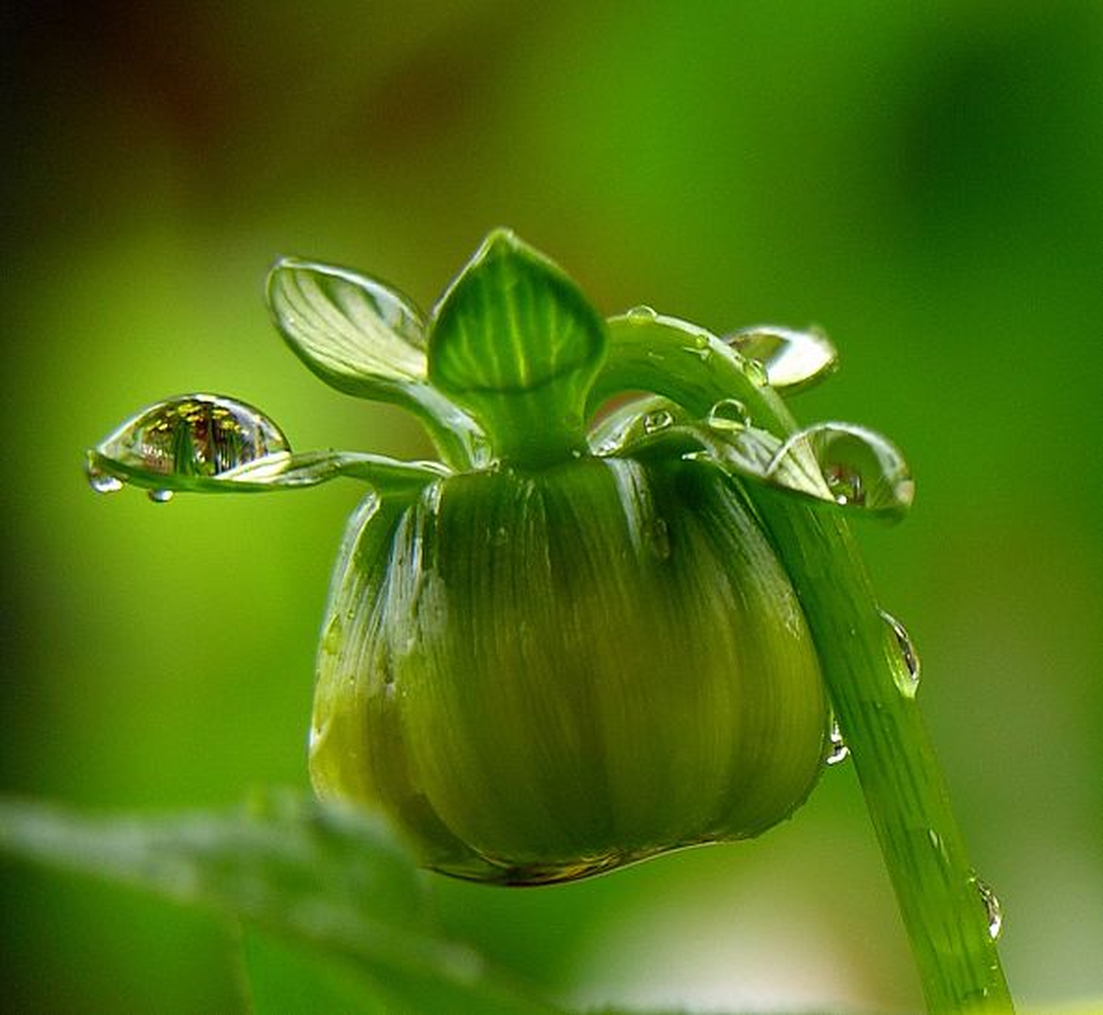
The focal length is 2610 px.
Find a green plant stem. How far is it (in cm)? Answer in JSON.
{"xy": [891, 761], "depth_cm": 9.3}
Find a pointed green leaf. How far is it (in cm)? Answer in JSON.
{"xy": [518, 350], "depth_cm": 9.5}
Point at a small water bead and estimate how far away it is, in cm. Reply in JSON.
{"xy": [194, 437], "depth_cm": 9.6}
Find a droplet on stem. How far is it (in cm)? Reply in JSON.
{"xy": [904, 657], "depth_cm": 9.8}
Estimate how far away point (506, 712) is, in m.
0.091
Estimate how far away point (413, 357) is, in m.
0.103
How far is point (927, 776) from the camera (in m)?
0.093
